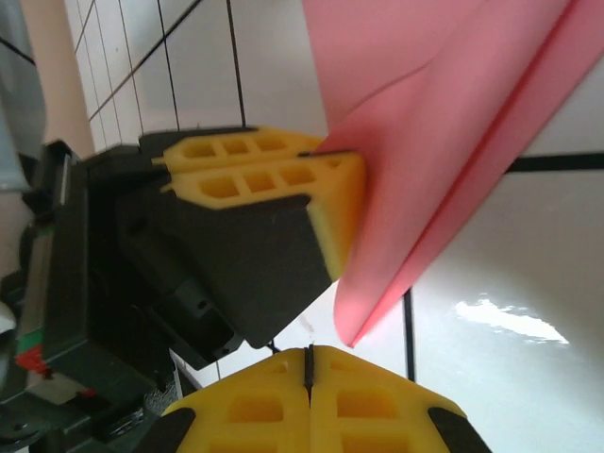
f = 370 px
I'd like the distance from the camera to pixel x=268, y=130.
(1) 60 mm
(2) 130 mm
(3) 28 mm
2
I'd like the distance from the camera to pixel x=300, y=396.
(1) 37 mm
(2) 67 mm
2
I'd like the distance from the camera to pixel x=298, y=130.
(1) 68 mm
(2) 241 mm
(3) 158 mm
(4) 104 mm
3
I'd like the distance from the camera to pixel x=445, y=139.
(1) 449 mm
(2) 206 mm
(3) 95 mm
3
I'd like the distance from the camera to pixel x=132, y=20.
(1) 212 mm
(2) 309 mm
2
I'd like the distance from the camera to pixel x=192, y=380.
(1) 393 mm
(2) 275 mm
1
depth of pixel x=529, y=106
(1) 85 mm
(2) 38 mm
1
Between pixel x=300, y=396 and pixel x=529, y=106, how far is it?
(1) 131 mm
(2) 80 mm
2
